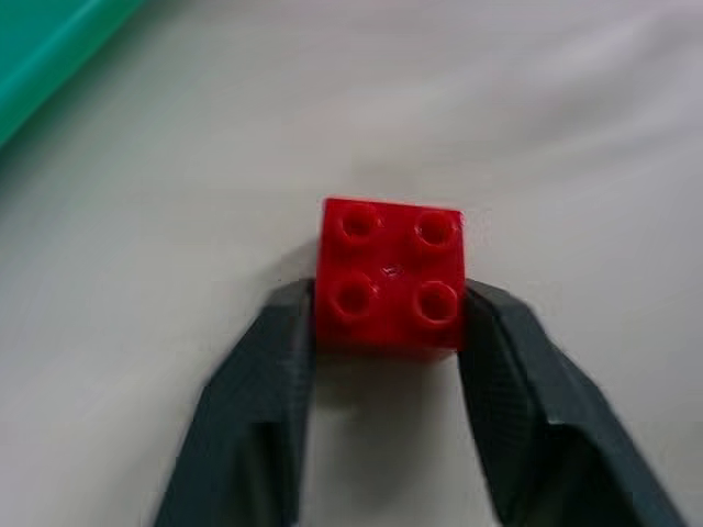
Please tell me the depth of the point at (207, 387) as seen from the camera. [centimetres] Leave out the unit.
Answer:
6.8
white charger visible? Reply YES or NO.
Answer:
NO
What's the camera depth reading for the point at (71, 31)? [centimetres] Leave out the unit.
Answer:
11.4
Find the red block. Give the pixel, then the depth in centimetres.
Answer:
(392, 276), 9.5 centimeters
